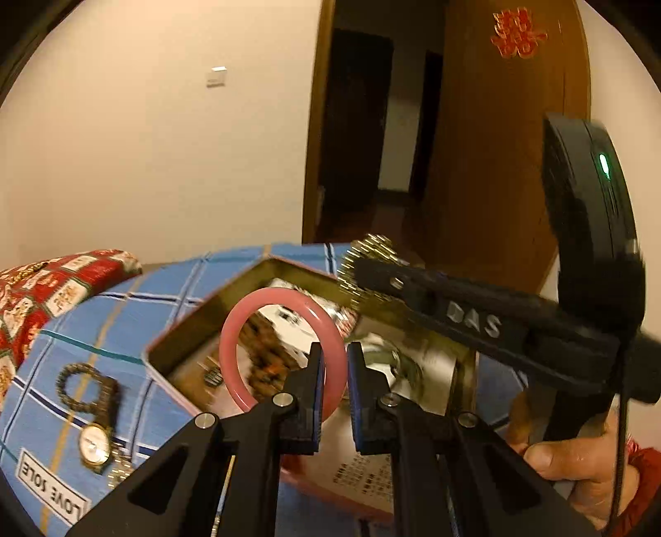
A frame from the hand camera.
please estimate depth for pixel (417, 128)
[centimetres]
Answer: Seen from the camera, pixel (417, 128) lies at a depth of 245.3 cm.
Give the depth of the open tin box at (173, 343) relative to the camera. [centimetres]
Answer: The camera is separated from the open tin box at (173, 343) by 15.2 cm.
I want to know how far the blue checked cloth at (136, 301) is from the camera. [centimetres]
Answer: The blue checked cloth at (136, 301) appears at a camera distance of 21.2 cm.
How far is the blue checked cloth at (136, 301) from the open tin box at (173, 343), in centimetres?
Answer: The estimated distance from the open tin box at (173, 343) to the blue checked cloth at (136, 301) is 11.6 cm.
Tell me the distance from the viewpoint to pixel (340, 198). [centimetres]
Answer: Pixel (340, 198) appears at a camera distance of 278.4 cm.
